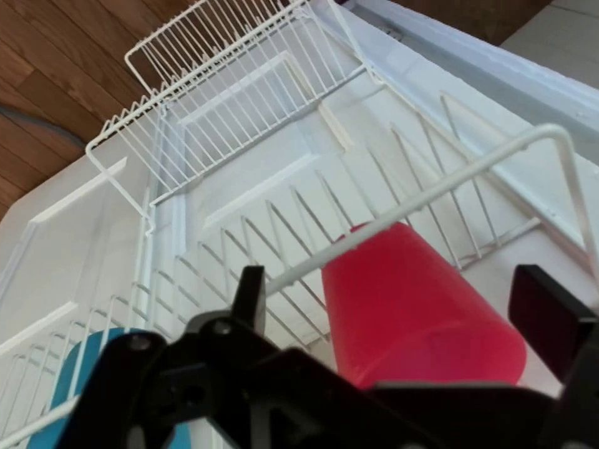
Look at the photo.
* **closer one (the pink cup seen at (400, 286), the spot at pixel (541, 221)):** pink cup seen at (400, 286)
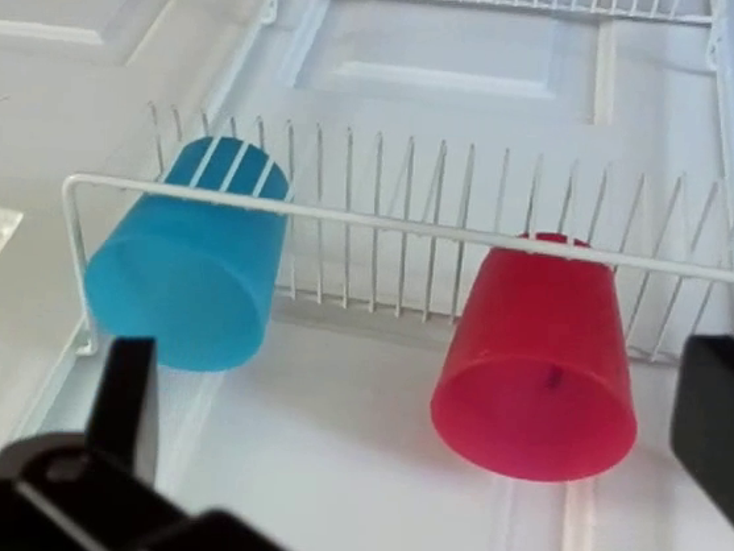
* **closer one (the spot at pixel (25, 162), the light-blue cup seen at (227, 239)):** light-blue cup seen at (227, 239)
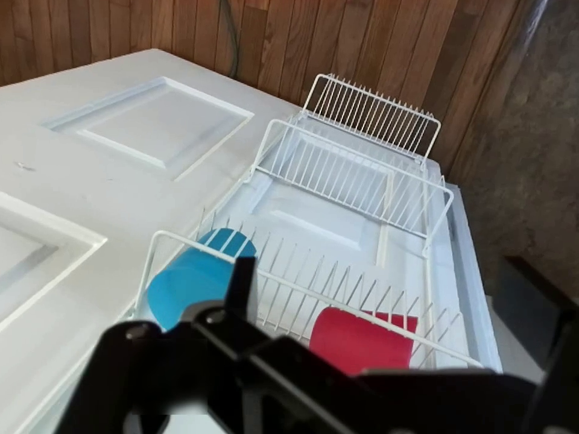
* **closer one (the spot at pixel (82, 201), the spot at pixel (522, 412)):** spot at pixel (522, 412)
